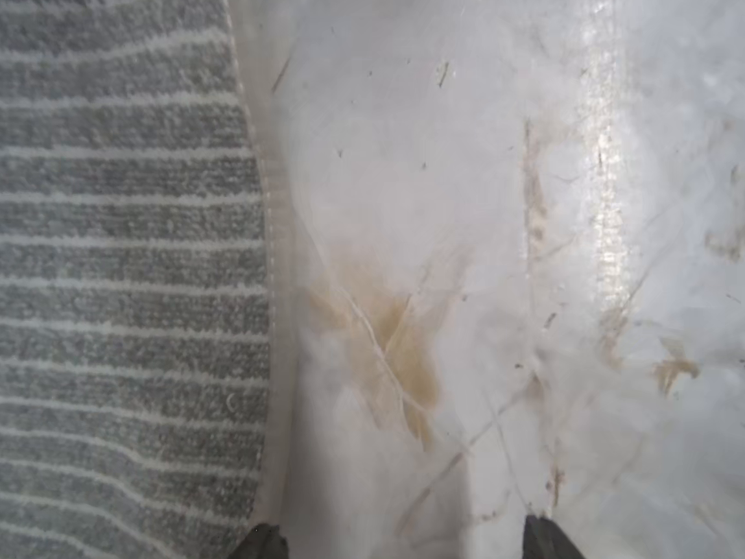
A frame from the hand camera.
Input: How should the jaws travel relative to themselves to get to the grey dishcloth? [centimetres] A rough figure will do.
Output: To touch the grey dishcloth, the robot must shift its gripper 11 centimetres left, 3 centimetres up and 6 centimetres forward.
